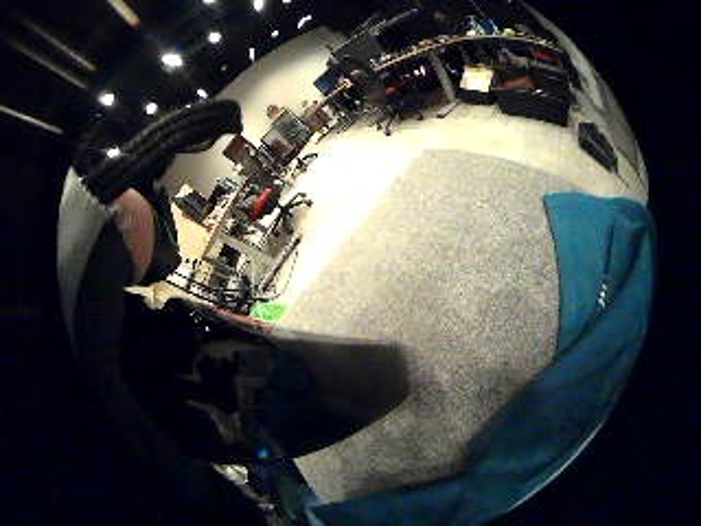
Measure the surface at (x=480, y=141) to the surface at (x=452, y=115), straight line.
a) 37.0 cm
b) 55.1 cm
b
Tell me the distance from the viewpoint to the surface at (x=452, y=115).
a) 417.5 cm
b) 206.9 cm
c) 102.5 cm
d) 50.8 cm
c
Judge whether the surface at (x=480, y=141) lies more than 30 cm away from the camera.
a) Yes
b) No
a
